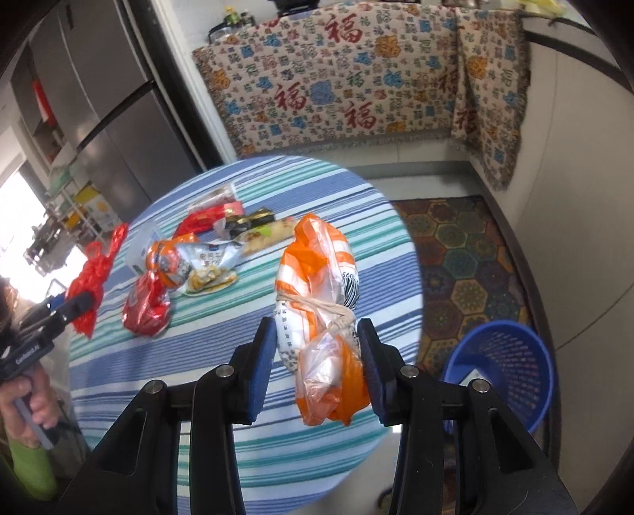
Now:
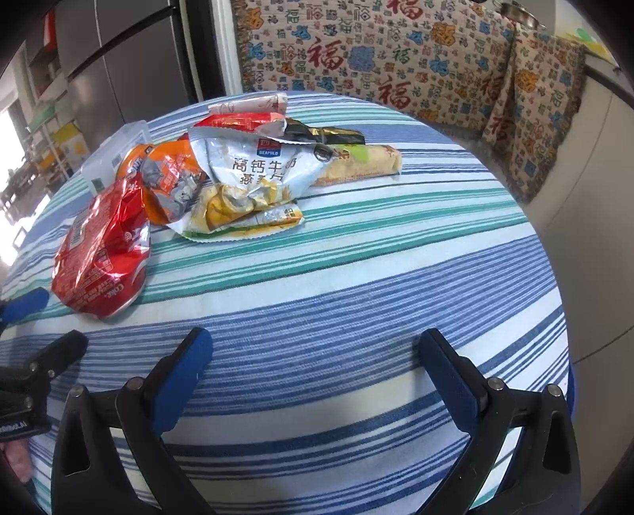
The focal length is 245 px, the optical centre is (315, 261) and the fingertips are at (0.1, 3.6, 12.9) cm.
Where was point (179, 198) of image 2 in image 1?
[181, 273]
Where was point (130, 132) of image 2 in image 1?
[147, 229]
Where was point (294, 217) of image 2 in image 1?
[231, 278]
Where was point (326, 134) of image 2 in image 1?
[251, 220]
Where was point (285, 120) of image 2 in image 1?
[225, 217]
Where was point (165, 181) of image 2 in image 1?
[172, 265]
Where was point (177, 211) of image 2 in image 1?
[181, 281]
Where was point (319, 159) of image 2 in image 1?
[236, 248]
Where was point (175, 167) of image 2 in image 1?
[176, 256]
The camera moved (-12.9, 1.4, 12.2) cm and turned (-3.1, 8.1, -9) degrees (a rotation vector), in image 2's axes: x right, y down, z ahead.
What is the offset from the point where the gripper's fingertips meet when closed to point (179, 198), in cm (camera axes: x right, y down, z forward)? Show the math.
In image 1: (181, 273)
Lens distortion: too large to triangulate
Depth by eye ≈ 13.9 cm
Right of the camera ≈ -8.9 cm
Down from the camera ≈ -4.1 cm
From the fingertips = (right, down, depth) - fingertips = (-8.9, -4.1, 13.9) - (0.1, 3.6, 12.9) = (-9.0, -7.7, 1.0) cm
Is that point where the fingertips would close? no
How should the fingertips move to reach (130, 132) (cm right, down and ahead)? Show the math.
In image 1: (147, 229)
Lens distortion: too large to triangulate
Depth by eye ≈ 16.4 cm
Right of the camera ≈ -18.4 cm
Down from the camera ≈ -12.8 cm
From the fingertips = (right, down, depth) - fingertips = (-18.4, -12.8, 16.4) - (0.1, 3.6, 12.9) = (-18.5, -16.4, 3.5) cm
Is that point where the fingertips would close? no
